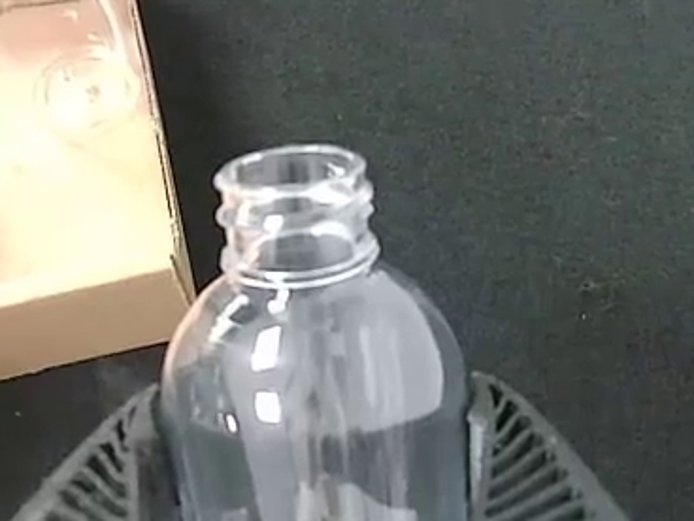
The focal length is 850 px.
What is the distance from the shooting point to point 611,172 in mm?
291

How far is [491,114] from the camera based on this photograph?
30.3 cm

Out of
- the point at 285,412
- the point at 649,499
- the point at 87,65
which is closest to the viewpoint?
the point at 285,412

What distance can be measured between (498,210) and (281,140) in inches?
3.11

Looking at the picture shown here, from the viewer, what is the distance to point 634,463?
9.86 inches

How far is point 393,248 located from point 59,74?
13.7cm

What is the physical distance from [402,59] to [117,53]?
0.10 m

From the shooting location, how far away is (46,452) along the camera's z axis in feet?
0.84

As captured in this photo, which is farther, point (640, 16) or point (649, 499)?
point (640, 16)

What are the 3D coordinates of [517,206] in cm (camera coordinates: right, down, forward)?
(5.7, -1.8, 28.7)

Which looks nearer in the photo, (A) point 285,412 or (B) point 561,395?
(A) point 285,412

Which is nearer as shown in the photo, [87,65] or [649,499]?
[649,499]

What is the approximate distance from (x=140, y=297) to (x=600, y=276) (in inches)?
5.67

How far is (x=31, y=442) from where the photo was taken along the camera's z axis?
257 millimetres

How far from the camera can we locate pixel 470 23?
0.32 meters

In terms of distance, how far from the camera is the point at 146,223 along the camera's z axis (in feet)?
0.95

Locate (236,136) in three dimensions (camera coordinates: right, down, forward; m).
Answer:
(-0.039, -0.043, 0.302)

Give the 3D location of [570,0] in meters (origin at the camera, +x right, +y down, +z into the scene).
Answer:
(0.083, -0.097, 0.323)

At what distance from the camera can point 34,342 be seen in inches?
9.85

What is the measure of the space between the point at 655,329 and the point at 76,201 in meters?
0.20

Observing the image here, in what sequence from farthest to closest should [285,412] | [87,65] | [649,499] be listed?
1. [87,65]
2. [649,499]
3. [285,412]

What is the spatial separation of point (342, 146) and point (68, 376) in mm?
119

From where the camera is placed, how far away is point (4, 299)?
0.738 feet
